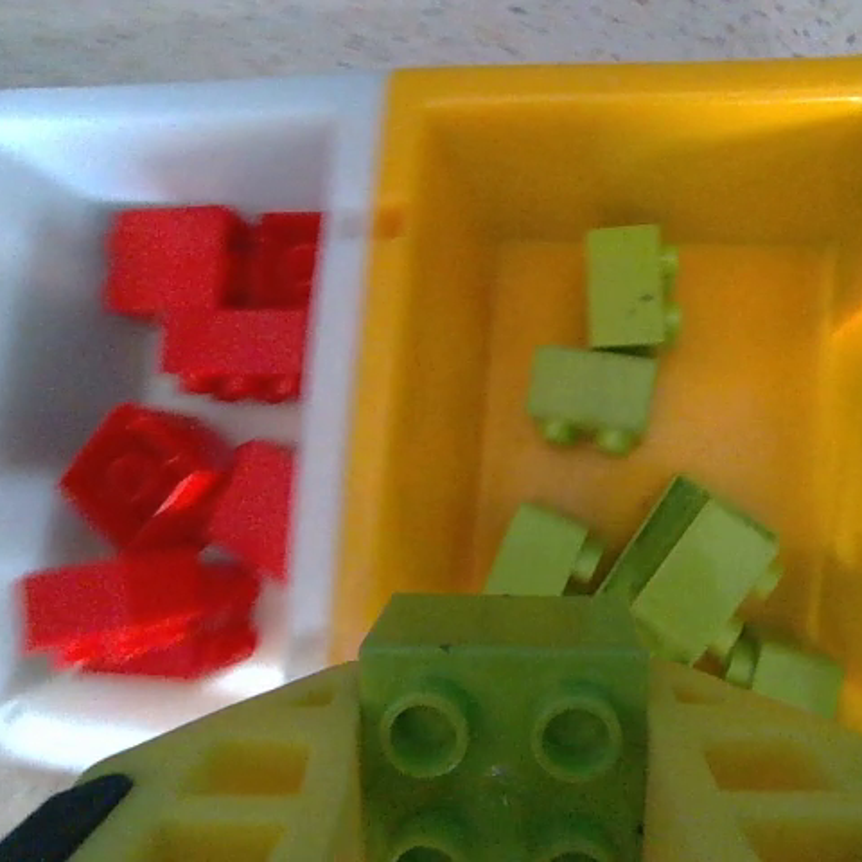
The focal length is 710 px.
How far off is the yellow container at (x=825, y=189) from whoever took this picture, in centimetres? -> Its depth is about 16.4 cm.
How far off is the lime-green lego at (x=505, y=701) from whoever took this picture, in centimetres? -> Its depth is about 7.4 cm.
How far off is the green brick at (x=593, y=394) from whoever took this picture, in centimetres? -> Its depth is about 17.9 cm.
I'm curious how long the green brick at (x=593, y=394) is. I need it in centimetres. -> I'd put the green brick at (x=593, y=394) at 3.0 cm.
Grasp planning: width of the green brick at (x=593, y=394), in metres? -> I'd estimate 0.021 m.
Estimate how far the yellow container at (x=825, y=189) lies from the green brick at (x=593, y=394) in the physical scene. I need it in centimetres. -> I'd say 7.2 cm.
